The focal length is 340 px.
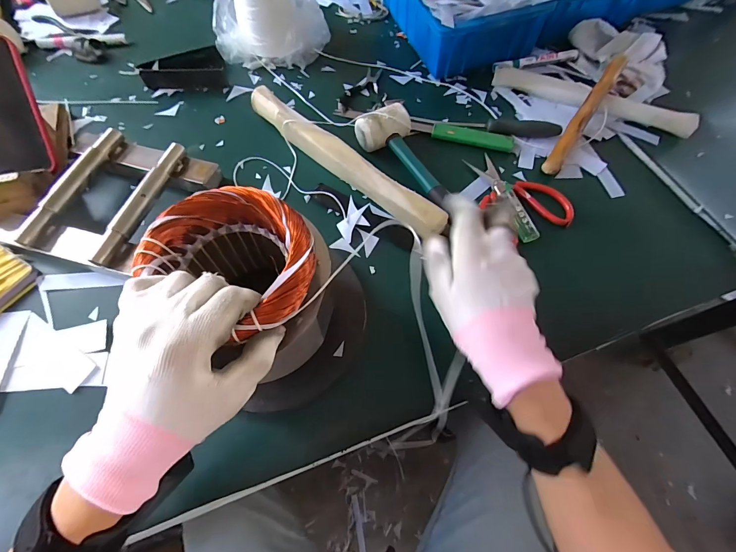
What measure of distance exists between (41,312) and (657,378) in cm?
133.2

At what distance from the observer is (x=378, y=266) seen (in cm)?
41.1

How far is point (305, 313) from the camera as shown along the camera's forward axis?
265 mm

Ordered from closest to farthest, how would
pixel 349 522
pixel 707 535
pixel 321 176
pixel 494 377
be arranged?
pixel 494 377 < pixel 321 176 < pixel 349 522 < pixel 707 535

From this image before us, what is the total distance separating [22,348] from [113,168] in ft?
0.824

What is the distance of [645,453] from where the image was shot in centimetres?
101.3

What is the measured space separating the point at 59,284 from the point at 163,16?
55.8 centimetres

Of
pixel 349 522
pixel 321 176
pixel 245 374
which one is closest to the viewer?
pixel 245 374

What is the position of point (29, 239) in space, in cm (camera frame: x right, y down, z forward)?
(-37.1, -4.0, 37.3)

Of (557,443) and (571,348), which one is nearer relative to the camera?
(557,443)

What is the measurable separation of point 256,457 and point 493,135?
500 mm

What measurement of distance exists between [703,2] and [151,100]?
3.265ft

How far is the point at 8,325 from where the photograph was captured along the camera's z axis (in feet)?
1.186

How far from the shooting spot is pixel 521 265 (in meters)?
0.265

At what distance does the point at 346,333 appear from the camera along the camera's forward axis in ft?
1.183

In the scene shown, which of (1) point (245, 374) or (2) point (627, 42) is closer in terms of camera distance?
(1) point (245, 374)

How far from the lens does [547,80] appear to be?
539 mm

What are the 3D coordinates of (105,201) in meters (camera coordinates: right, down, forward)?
(-0.350, -0.099, 0.454)

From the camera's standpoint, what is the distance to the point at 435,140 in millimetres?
499

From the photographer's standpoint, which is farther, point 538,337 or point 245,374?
point 538,337

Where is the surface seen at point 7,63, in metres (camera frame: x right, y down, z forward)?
(-0.433, -0.256, 0.409)

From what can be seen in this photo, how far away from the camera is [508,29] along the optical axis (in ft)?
1.659

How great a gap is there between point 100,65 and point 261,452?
0.664 metres
